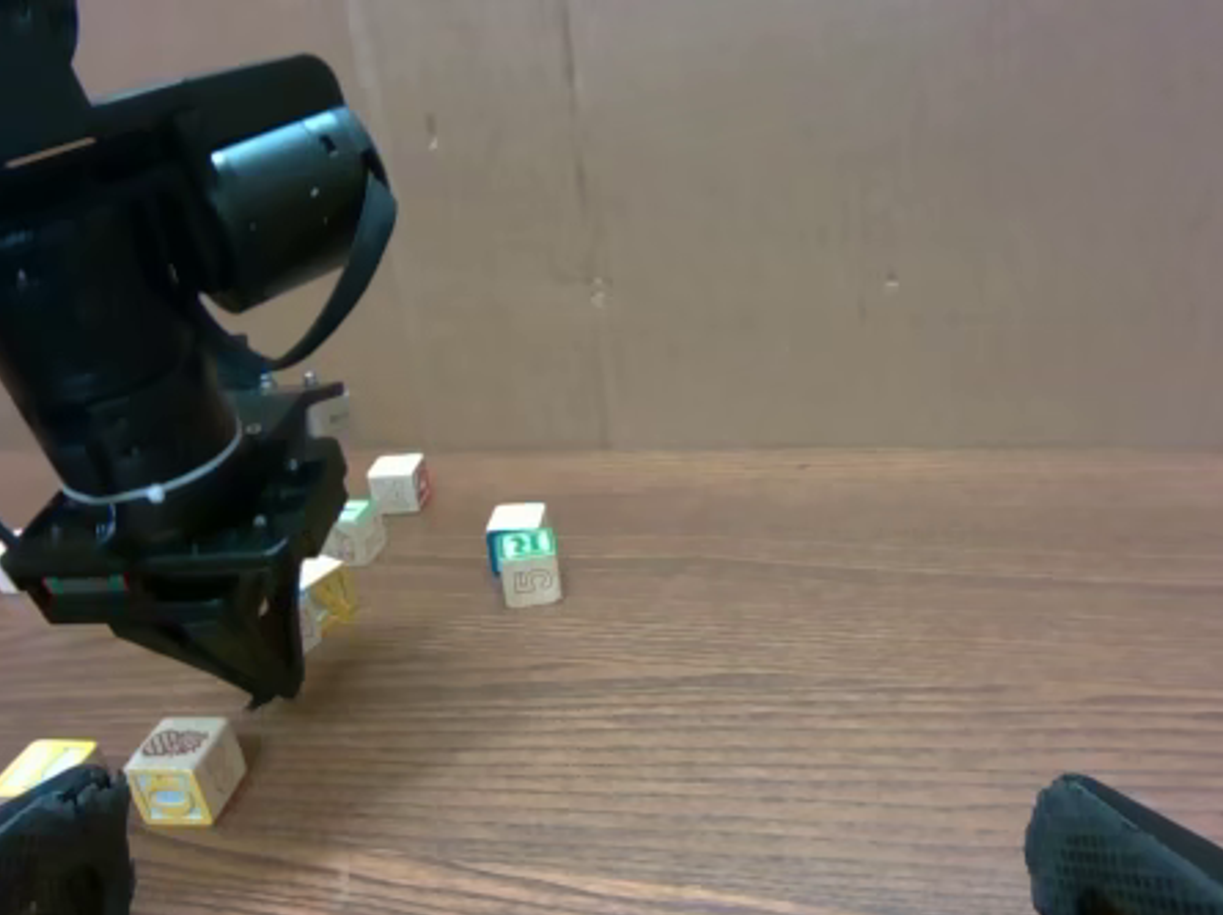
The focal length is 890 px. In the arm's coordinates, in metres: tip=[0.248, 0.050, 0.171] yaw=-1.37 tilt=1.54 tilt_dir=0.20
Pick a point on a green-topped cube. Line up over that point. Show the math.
Green-topped cube: pixel (523, 553)
Where the gripper would land: below the image
Gap right in the image ≈ -0.061 m
Gap up in the image ≈ 0.337 m
Image right, in the arm's axes = (cos(yaw), sin(yaw)) = (cos(-1.37), sin(-1.37)) = (0.199, -0.980)
Image up, in the arm's axes = (-sin(yaw), cos(yaw)) = (0.980, 0.199)
Move = gap right * image right + gap up * image up = -0.061 * (0.199, -0.980) + 0.337 * (0.980, 0.199) = (0.318, 0.127) m
New position = tip + move = (0.248, 0.050) + (0.318, 0.127) = (0.566, 0.177) m
Length of the move = sqrt(0.318^2 + 0.127^2) = 0.342 m
Lined up already (within 0.02 m)? 0.342 >= 0.02, so no
